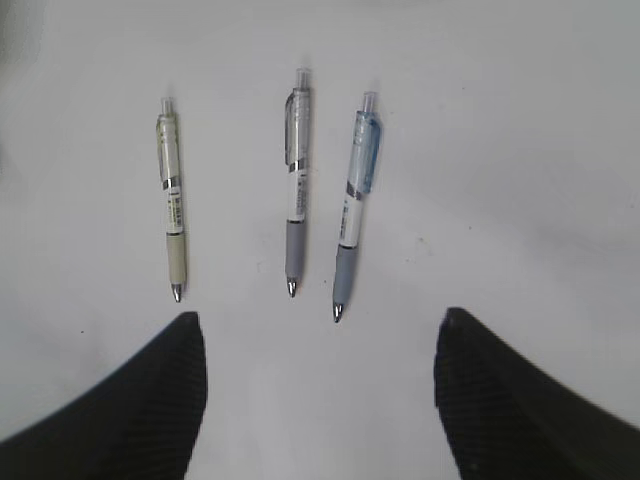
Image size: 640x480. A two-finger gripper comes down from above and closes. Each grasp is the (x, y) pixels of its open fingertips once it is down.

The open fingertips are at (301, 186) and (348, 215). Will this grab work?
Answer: No

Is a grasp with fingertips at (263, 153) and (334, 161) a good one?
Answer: Yes

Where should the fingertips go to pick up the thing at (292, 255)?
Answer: [[275, 193], [323, 197]]

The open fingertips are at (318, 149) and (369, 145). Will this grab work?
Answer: No

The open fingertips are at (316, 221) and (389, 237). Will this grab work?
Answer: Yes

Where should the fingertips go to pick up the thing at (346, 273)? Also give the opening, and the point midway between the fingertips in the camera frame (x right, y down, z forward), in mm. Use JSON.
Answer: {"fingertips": [[328, 217], [378, 228]], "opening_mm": 34, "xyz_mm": [20, 2, 313]}

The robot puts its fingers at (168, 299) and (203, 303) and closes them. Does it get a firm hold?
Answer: No

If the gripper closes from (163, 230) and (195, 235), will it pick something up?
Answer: Yes

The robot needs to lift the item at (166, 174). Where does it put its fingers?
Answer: [[159, 210], [196, 213]]

